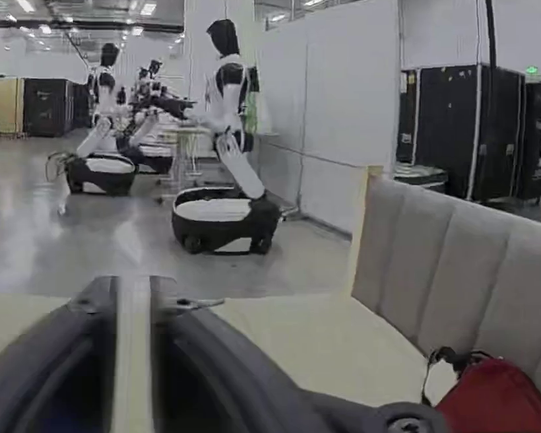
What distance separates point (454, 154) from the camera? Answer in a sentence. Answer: The z-distance from the camera to point (454, 154) is 3.72 meters.
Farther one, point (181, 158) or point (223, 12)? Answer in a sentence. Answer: Of the two, point (181, 158) and point (223, 12), the farther is point (223, 12).
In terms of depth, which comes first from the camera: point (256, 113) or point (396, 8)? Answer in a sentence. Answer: Between point (256, 113) and point (396, 8), the one more in the foreground is point (396, 8).
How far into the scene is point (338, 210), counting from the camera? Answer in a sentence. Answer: Point (338, 210) sits 3.02 meters from the camera.
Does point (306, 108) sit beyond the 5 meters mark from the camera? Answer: No
